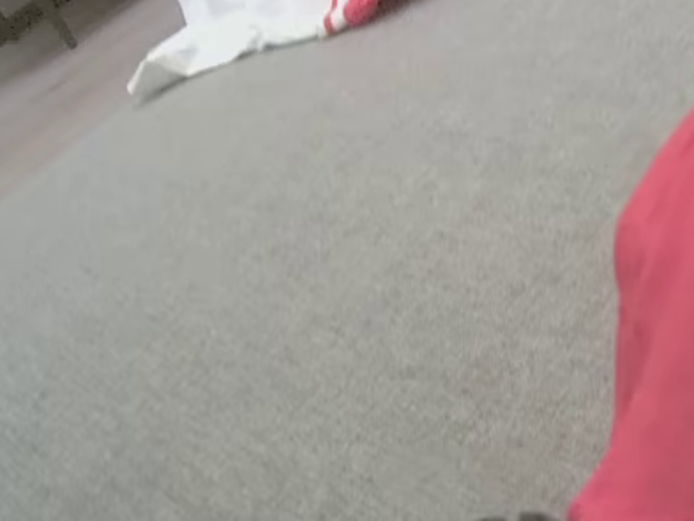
Input: Tell me the distance between the surface at (516, 41) and the surface at (415, 151).
Output: About 2.5 inches.
Input: How far away does the surface at (98, 15) sit from the point where this was shot?
Output: About 88.8 inches.
Input: How far does the surface at (198, 251) lie from the point of view of this shot?
Output: About 11.3 inches.
Input: farther from camera: the surface at (451, 403) than the surface at (516, 41)? Reply YES or NO.
Output: NO.
Input: Of the surface at (693, 253) and the surface at (366, 387), which lies nearer to the camera?
Output: The surface at (693, 253).
Input: For this image, determine the depth of the surface at (415, 151).
Output: About 10.8 inches.
